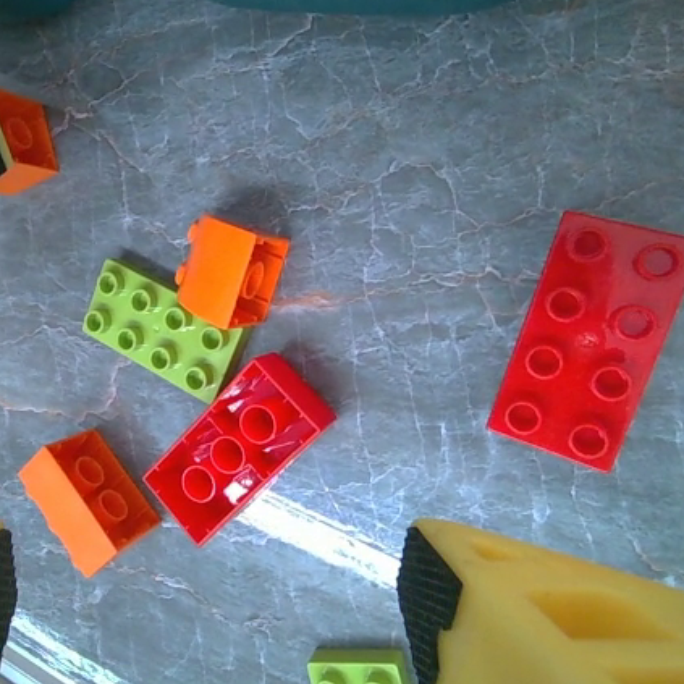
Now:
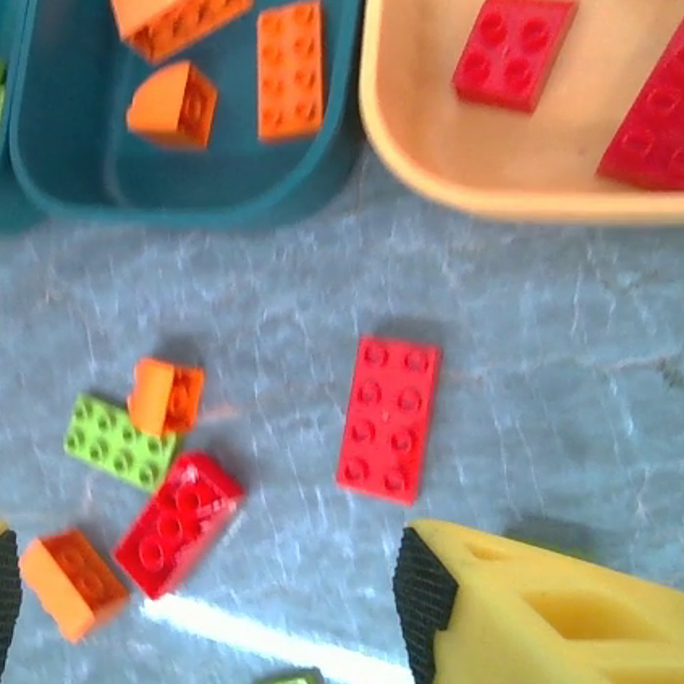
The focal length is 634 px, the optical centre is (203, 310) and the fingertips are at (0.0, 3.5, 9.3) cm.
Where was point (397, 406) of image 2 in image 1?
[612, 330]
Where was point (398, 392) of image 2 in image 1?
[618, 307]
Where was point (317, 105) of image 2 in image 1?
out of view
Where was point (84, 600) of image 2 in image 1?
[102, 526]
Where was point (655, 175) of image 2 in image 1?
out of view
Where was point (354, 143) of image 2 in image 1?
out of view
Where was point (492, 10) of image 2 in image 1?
out of view
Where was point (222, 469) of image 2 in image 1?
[304, 381]
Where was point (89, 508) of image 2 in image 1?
[113, 406]
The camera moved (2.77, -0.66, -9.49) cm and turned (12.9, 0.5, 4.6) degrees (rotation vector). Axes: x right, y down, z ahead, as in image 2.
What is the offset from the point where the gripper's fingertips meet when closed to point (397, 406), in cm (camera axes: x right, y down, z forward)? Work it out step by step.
In image 1: (612, 330)
Lens distortion: small
With the camera's turn undone = (612, 330) rotated by (-12.9, -0.5, -4.6) degrees = (621, 442)
Shift in x = 621 - 397 = 224 px
Pixels from centre = 621 - 203 = 418 px
Depth = (focal length * move right - pixels from centre * move ahead) / shift = (634 * 2.77 - 418 * (-9.49)) / 224 = (1756.18 - (-3966.82)) / 224 = 5723 / 224 = 25.5 cm
Right of the camera = (x - centre x) * depth / focal length = (397 - 203) * 25.5 / 634 = 7.8 cm
Down from the camera = (y - centre y) * depth / focal length = (406 - 310) * 25.5 / 634 = 3.9 cm
Offset = (right, down, depth) - fingertips = (7.8, 3.9, 25.5) - (0.0, 3.5, 9.3) = (7.8, 0.4, 16.2) cm
If I closed now, would that point be between the fingertips? no
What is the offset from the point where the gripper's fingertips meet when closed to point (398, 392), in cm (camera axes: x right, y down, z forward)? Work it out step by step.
In image 1: (618, 307)
Lens distortion: small
With the camera's turn undone = (618, 307) rotated by (-12.9, -0.5, -4.6) degrees = (622, 417)
Shift in x = 622 - 398 = 224 px
Pixels from centre = 622 - 203 = 419 px
Depth = (focal length * move right - pixels from centre * move ahead) / shift = (634 * 2.77 - 419 * (-9.49)) / 224 = (1756.18 - (-3976.31)) / 224 = 5732.49 / 224 = 25.6 cm
Right of the camera = (x - centre x) * depth / focal length = (398 - 203) * 25.6 / 634 = 7.9 cm
Down from the camera = (y - centre y) * depth / focal length = (392 - 310) * 25.6 / 634 = 3.3 cm
Offset = (right, down, depth) - fingertips = (7.9, 3.3, 25.6) - (0.0, 3.5, 9.3) = (7.9, -0.2, 16.3) cm
If I closed now, would that point be between the fingertips? no
